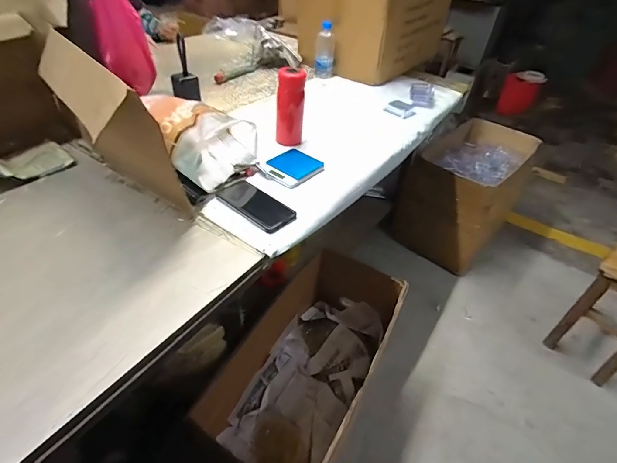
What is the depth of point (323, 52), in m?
1.23
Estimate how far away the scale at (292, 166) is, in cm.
79.9
